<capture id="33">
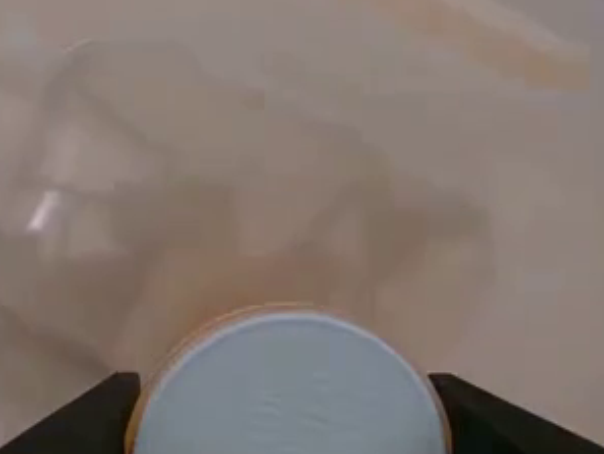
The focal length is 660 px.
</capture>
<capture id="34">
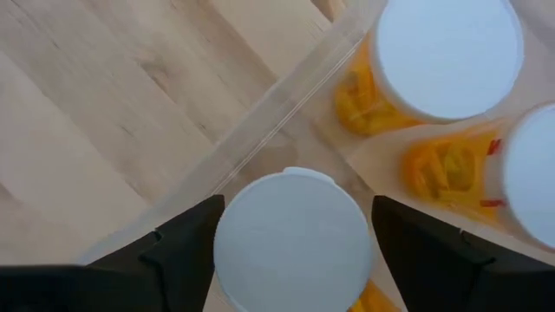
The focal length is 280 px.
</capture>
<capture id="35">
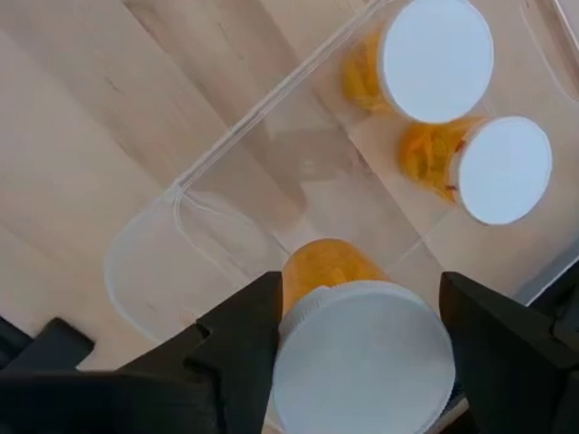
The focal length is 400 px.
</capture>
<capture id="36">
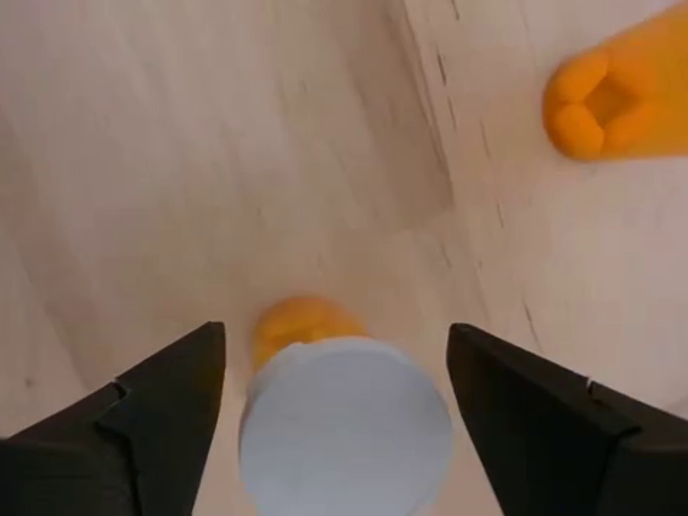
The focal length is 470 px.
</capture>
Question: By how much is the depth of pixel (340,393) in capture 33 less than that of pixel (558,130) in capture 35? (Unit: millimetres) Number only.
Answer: 142

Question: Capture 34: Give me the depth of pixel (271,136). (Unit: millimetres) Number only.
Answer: 147

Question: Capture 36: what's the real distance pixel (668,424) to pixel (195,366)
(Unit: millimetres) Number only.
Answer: 71

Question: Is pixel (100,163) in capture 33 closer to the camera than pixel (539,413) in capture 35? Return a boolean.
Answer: False

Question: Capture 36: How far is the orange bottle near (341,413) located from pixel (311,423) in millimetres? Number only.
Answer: 6

